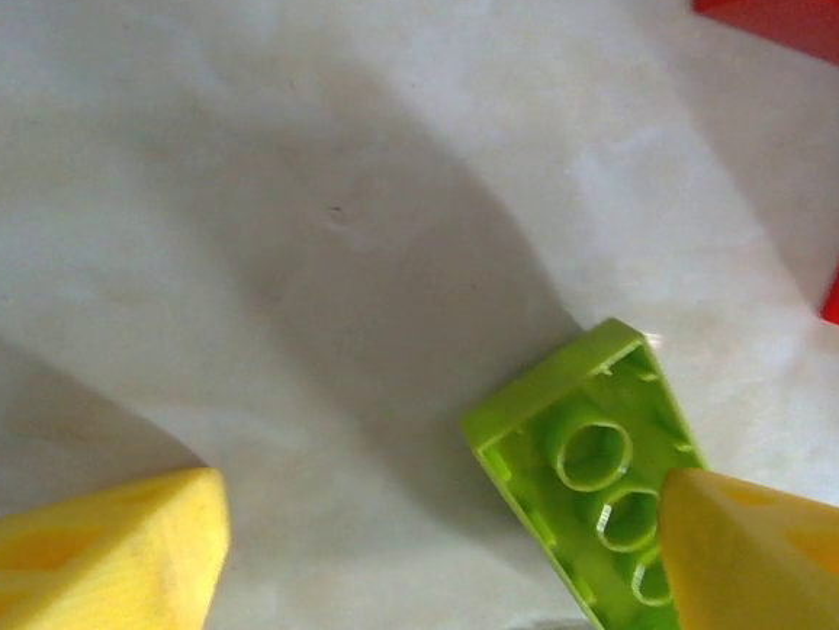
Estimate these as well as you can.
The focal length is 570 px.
**Question:** Is the upturned lime brick near (579, 463) further left than the gripper is? Answer yes or no.
**Answer:** no

